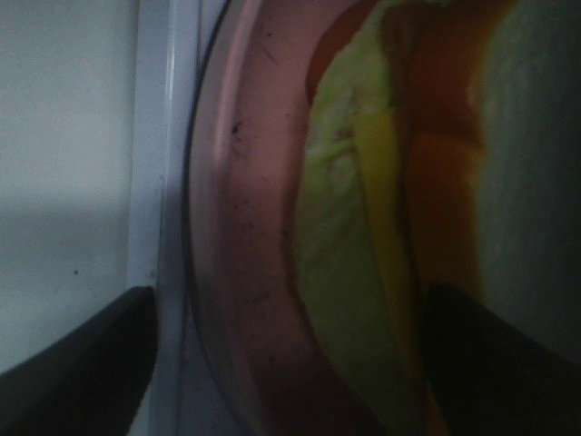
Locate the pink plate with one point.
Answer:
[244, 227]

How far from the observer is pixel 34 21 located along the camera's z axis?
14.4cm

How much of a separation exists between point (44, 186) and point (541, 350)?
0.147m

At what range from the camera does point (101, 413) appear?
3.41 inches

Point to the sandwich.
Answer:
(381, 236)

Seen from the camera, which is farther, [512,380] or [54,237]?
[54,237]

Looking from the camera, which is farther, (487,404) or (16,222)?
(16,222)

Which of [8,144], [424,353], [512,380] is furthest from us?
[8,144]

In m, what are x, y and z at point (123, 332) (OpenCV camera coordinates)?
(-0.035, 0.028, 0.096)

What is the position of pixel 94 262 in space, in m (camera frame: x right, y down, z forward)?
(-0.070, 0.022, 0.163)

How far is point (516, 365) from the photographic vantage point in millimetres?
80

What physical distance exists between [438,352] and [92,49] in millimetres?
143

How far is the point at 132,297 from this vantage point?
0.106 metres

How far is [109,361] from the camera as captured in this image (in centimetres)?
9.0

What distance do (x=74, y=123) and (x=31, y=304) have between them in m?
0.062

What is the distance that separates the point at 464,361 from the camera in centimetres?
9.8

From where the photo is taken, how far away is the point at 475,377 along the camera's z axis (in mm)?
94

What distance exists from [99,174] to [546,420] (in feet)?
0.479

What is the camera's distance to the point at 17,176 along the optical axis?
146 millimetres
